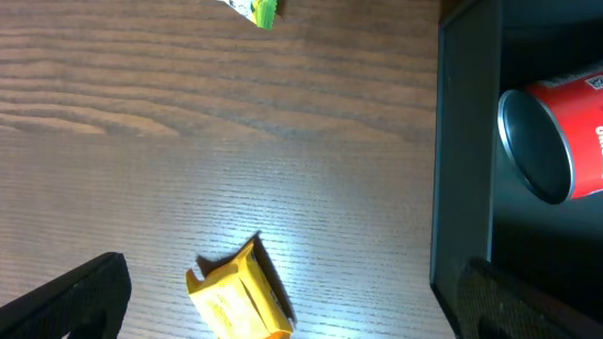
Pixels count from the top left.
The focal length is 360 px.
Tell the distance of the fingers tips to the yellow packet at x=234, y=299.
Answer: approximately 0.170 meters
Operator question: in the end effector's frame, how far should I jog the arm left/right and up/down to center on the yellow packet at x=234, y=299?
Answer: left: 0.037 meters / down: 0.130 meters
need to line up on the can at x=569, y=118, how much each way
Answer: right: 0.135 meters / up: 0.010 meters
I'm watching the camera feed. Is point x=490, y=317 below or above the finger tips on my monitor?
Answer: below
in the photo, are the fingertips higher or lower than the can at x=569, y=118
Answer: lower
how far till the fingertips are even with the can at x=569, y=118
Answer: approximately 0.088 meters
